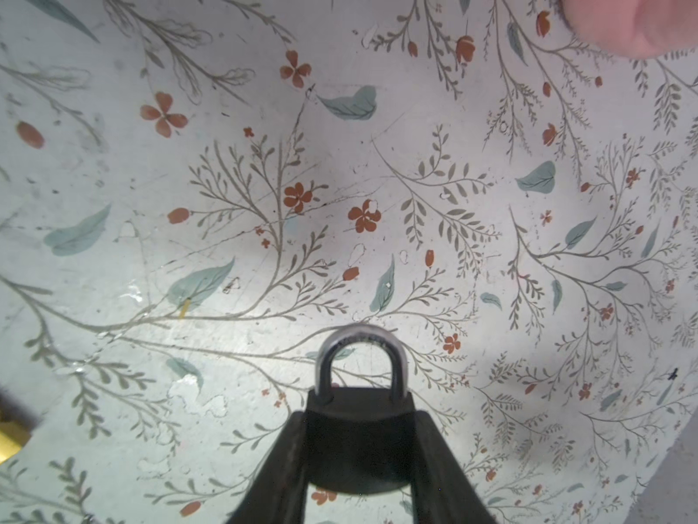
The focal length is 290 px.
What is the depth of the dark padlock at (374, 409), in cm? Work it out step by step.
Real size: about 3.2 cm
Edge pixels: (306, 409), (414, 409)
Size in pixels = 414 - 306 = 108 px
Distance = focal length * real size / size in pixels = 290 * 3.2 / 108 = 8.6 cm
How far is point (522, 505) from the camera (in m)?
0.286
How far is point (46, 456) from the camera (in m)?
0.128
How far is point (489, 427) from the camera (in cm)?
23.6
